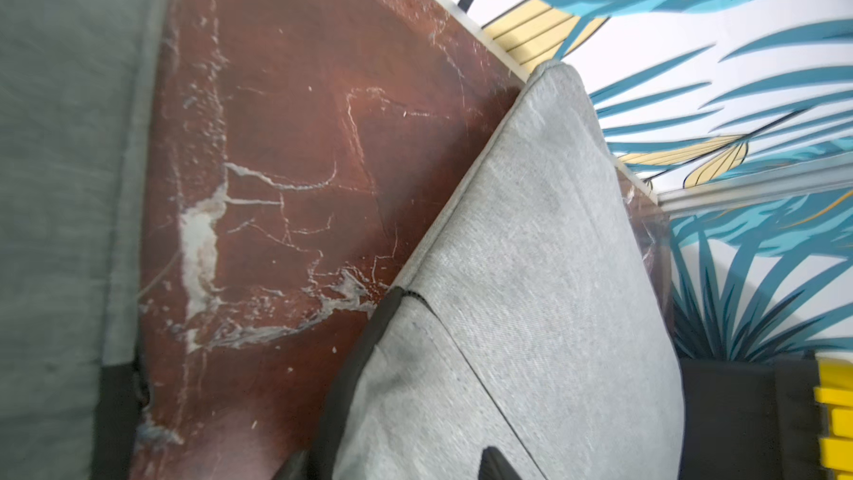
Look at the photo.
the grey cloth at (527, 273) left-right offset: 70 mm to the right
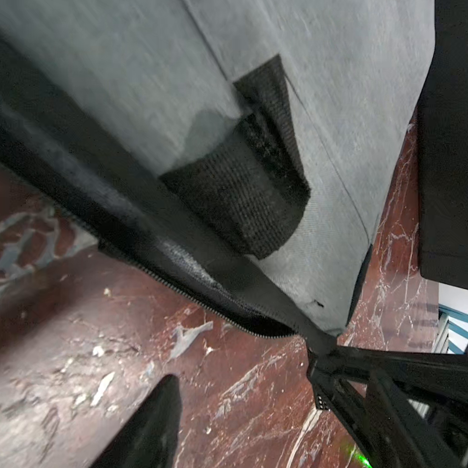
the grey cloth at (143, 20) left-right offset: 33 mm to the left
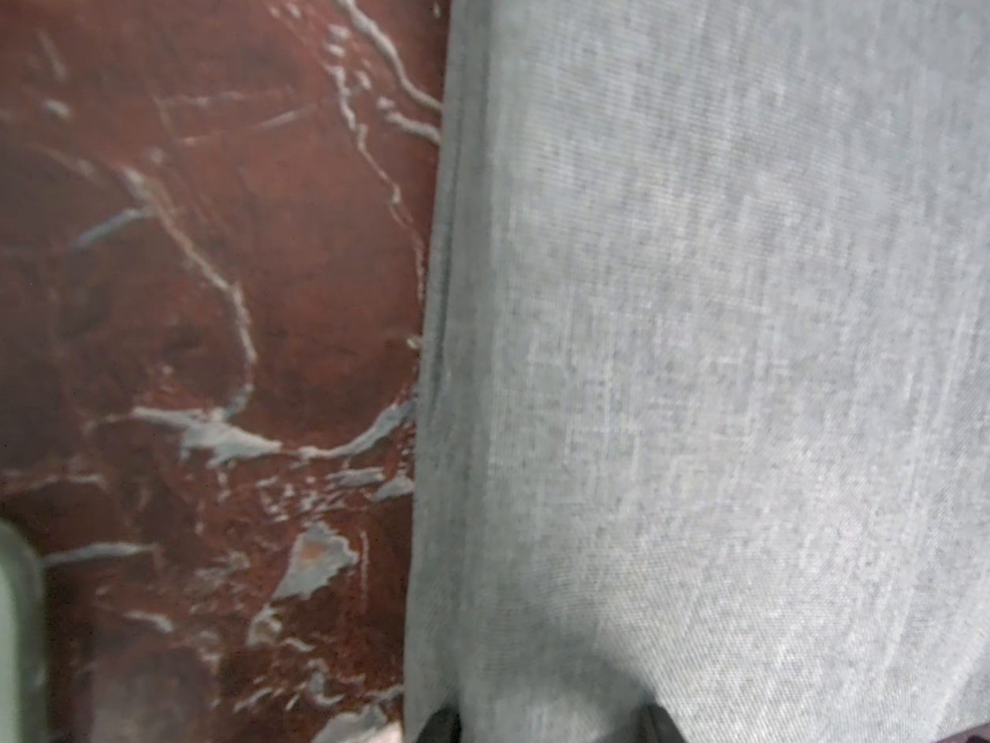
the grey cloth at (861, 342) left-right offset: 49 mm to the right
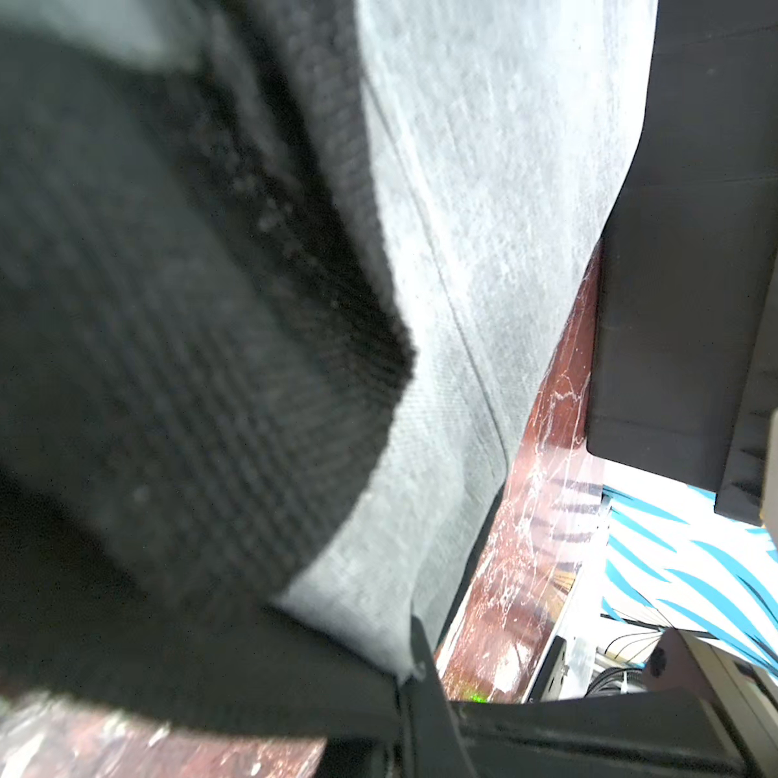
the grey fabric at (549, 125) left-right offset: 41 mm to the right
